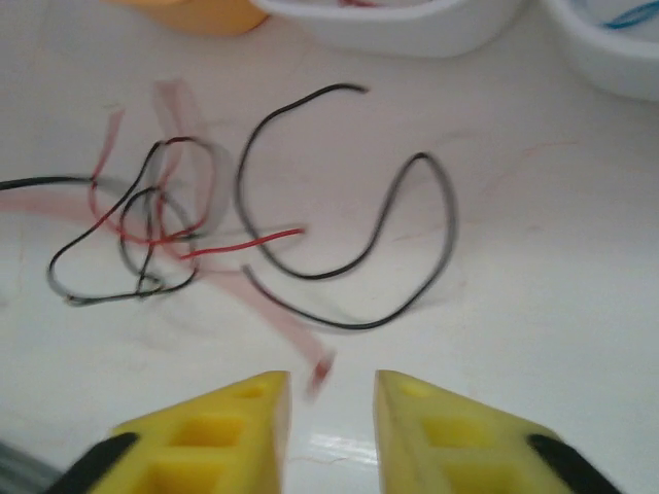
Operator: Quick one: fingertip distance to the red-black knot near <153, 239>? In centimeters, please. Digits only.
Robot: 28.5
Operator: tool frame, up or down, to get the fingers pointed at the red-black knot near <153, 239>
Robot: down
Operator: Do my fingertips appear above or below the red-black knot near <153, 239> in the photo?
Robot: below
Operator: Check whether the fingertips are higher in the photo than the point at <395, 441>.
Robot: yes
